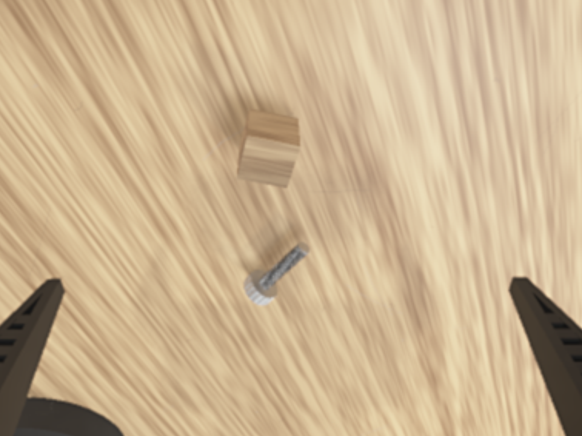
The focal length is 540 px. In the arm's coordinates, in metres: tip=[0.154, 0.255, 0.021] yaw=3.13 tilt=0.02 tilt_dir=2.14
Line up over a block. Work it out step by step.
Block: pixel (268, 148)
Spot straight below the gripper: (279, 88)
Error right in the picture: about -0.004 m
Error up in the picture: about -0.012 m
Picture right, in the arm's axes = (cos(yaw), sin(yaw)) = (cos(3.13), sin(3.13)) = (-1.000, 0.012)
Picture up, in the arm's axes = (-sin(yaw), cos(yaw)) = (-0.012, -1.000)
Move = error right * picture right + error up * picture up = -0.004 * (-1.000, 0.012) + (-0.012) * (-0.012, -1.000) = (0.004, 0.012) m
Goal = tip + move = (0.154, 0.255) + (0.004, 0.012) = (0.158, 0.267) m
Distance to move = sqrt(0.004^2 + 0.012^2) = 0.013 m
Lined up already (within 0.02 m)? 0.013 < 0.02, so yes
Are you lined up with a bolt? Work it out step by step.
Bolt: pixel (265, 281)
Spot straight below the gripper: (279, 88)
Error right in the picture: about -0.007 m
Error up in the picture: about -0.086 m
Picture right, in the arm's axes = (cos(yaw), sin(yaw)) = (cos(3.13), sin(3.13)) = (-1.000, 0.012)
Picture up, in the arm's axes = (-sin(yaw), cos(yaw)) = (-0.012, -1.000)
Move = error right * picture right + error up * picture up = -0.007 * (-1.000, 0.012) + (-0.086) * (-0.012, -1.000) = (0.008, 0.086) m
Goal = tip + move = (0.154, 0.255) + (0.008, 0.086) = (0.162, 0.341) m
Distance to move = sqrt(0.008^2 + 0.086^2) = 0.086 m
Lined up (within 0.02 m)? 0.086 >= 0.02, so no
